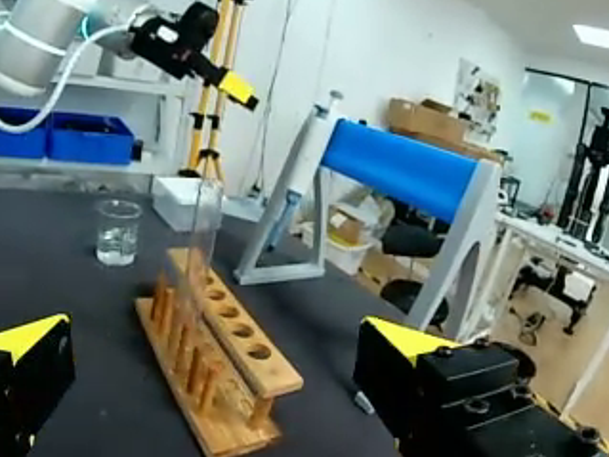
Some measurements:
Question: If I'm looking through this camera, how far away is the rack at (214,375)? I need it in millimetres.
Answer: 307

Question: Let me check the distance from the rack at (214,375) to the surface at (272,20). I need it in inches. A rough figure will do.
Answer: 108

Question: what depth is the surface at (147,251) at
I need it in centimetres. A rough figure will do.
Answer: 62

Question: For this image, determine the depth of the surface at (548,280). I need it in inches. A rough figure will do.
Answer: 110

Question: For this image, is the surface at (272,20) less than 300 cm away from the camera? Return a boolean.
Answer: true

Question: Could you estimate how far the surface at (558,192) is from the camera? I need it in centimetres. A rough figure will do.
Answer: 498

